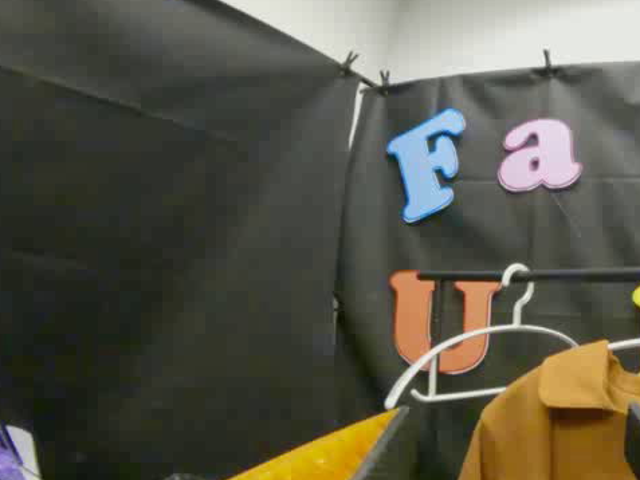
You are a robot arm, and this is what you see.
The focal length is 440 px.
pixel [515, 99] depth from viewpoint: 101.0 cm
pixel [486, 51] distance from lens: 169.1 cm
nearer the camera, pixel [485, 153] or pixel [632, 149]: pixel [632, 149]
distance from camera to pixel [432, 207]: 107.2 cm
